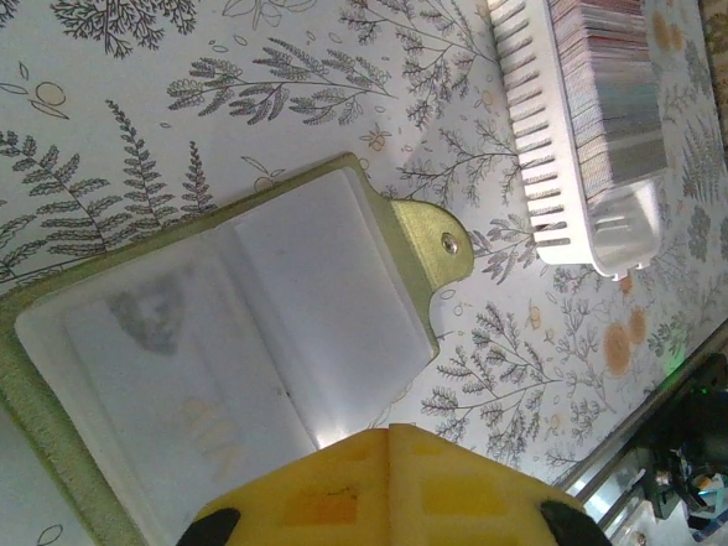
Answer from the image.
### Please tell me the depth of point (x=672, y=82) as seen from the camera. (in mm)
Roughly 470 mm.

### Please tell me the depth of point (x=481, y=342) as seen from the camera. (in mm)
Roughly 260 mm.

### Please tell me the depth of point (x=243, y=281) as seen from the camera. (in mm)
Roughly 168 mm.

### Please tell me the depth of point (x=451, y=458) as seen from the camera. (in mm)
Roughly 76 mm.

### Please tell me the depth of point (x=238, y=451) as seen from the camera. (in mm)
Roughly 152 mm.

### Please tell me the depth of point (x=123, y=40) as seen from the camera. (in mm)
Roughly 164 mm.

